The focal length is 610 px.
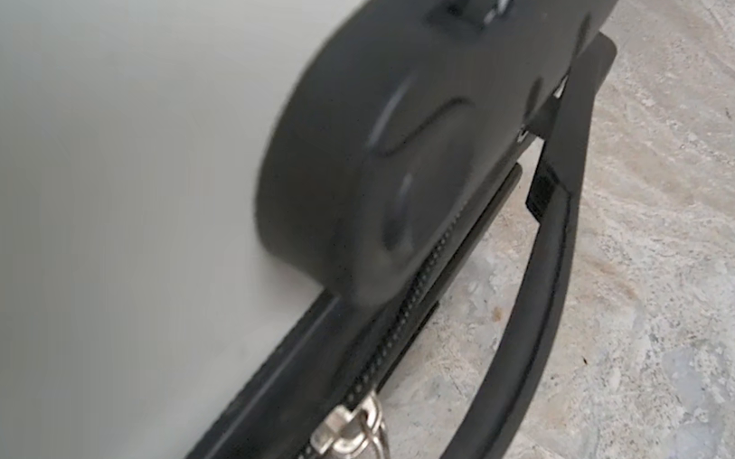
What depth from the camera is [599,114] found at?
11.25 inches

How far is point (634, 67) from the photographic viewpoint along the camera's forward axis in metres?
0.302

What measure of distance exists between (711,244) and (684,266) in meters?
0.018

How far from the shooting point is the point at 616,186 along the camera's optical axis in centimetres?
26.4

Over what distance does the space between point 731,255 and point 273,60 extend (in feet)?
0.824

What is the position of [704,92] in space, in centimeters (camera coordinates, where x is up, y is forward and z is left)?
(6.4, 29.5, -16.9)

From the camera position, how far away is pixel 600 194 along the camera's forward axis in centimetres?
26.2

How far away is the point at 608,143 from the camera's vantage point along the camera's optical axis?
10.87 inches

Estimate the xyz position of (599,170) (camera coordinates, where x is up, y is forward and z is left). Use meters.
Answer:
(0.025, 0.269, -0.105)

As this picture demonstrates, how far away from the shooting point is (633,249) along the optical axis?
24.8 centimetres

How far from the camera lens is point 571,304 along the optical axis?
235 mm

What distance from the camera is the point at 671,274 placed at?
9.59 inches

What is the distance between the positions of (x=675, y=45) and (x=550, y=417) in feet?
0.676

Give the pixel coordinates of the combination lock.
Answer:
(453, 89)
